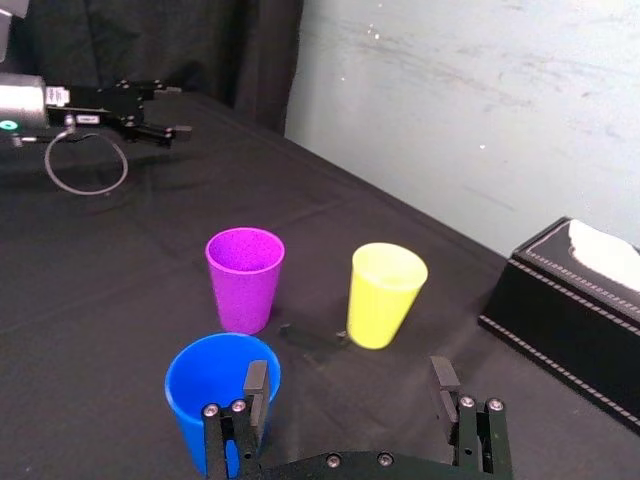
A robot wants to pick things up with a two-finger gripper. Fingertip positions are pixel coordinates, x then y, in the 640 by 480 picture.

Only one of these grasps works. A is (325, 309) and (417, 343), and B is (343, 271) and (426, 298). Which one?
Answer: B

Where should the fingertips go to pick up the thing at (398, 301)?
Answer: [[337, 276], [429, 304]]

